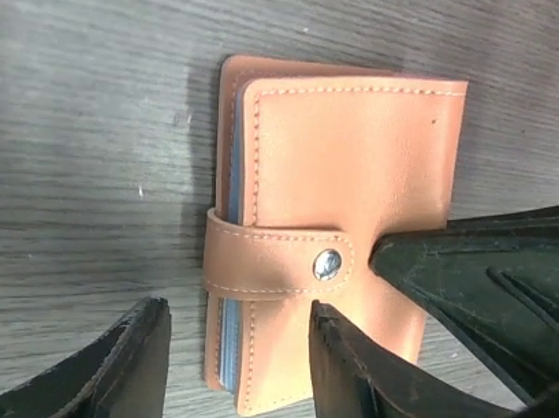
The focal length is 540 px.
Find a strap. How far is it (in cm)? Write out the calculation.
Position in the image: (250, 262)
Endpoints: (270, 300), (282, 230)
Apparent size = √((282 − 270)² + (300 − 230)²) = 71 px
Physical size ≈ 2.1 cm
Distance = focal length × physical size / apparent size = 540 × 2.1 / 71 = 16.0 cm
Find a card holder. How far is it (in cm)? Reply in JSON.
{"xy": [338, 153], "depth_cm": 15.2}
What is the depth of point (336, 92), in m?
0.14
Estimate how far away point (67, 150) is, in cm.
13.1
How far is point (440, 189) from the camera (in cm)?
16.8
